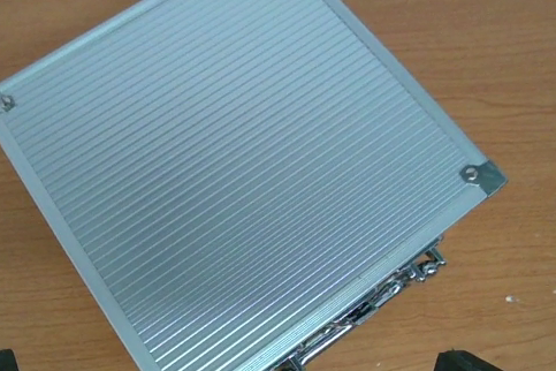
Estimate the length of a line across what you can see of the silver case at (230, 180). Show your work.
True size: about 19.7 cm
Edges: (81, 274), (406, 70)
Size in the image = sqrt((406 - 81)^2 + (274 - 70)^2) = 384 px
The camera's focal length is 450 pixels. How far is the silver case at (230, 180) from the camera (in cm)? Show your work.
Distance from the camera = focal length * true size / size in the image = 450 * 19.7 / 384 = 23.1 cm
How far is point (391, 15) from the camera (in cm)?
33.1
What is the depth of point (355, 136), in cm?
22.5
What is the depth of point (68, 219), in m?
0.220
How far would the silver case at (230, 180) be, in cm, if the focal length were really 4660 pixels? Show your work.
Distance from the camera = focal length * true size / size in the image = 4660 * 19.7 / 384 = 239.1 cm
